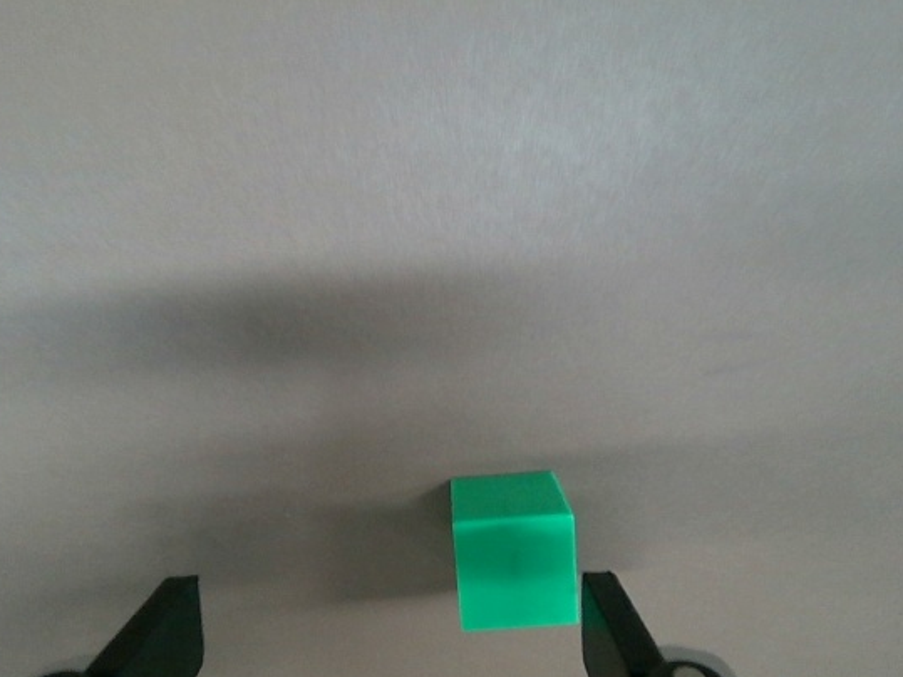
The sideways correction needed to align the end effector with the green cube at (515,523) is 3 cm right.
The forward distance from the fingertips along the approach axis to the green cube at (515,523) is 2 cm.
